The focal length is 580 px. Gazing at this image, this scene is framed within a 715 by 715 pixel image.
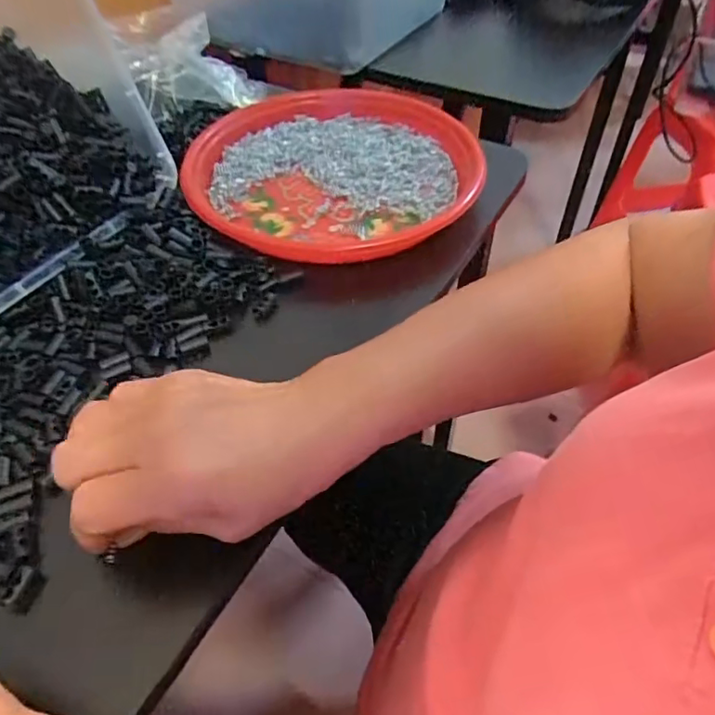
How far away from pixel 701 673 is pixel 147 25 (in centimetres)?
62.8

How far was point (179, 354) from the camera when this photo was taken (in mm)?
363

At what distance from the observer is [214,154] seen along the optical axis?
1.631ft

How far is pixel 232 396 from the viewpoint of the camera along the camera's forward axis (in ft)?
0.891

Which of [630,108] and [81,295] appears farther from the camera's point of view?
[630,108]

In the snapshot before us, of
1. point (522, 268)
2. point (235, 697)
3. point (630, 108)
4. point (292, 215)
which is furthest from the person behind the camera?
point (630, 108)

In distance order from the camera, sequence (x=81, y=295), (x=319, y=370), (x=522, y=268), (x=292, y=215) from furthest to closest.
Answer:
(x=292, y=215) → (x=81, y=295) → (x=522, y=268) → (x=319, y=370)

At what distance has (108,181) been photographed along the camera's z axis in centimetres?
40.9

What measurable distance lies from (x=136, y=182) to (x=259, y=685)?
2.511 feet

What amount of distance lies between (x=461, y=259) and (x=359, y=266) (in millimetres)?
79

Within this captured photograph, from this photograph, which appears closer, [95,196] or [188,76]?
[95,196]

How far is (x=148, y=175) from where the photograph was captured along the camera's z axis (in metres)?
0.431

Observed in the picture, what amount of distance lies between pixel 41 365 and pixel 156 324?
71mm

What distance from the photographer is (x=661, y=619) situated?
0.600ft

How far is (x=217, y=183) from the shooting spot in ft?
1.588

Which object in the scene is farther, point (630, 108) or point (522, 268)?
point (630, 108)

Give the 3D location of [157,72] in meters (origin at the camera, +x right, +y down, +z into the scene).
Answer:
(-0.174, -0.248, 0.505)

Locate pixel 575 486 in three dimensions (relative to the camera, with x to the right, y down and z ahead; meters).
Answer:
(0.091, 0.054, 0.241)

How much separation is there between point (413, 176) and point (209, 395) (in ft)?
1.004

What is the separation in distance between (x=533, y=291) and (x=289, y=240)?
188mm

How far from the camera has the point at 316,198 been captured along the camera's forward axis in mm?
472

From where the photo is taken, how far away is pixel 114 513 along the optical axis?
0.793 ft

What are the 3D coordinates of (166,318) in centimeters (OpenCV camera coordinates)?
(-12.2, -2.5, 37.2)
